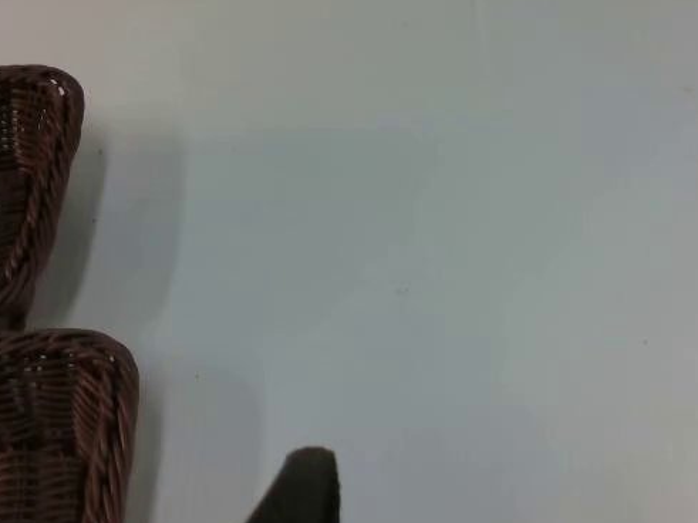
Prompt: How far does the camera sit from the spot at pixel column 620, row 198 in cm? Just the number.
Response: 52.8

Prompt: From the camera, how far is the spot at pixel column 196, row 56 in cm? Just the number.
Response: 65.2

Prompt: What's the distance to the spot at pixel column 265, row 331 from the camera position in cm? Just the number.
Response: 48.0

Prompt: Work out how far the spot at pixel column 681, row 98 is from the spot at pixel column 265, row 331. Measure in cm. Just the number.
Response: 32.7

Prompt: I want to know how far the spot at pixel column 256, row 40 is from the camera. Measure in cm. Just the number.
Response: 66.1

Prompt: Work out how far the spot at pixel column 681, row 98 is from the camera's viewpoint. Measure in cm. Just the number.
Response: 58.5

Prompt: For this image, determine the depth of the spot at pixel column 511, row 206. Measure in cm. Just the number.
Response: 53.0

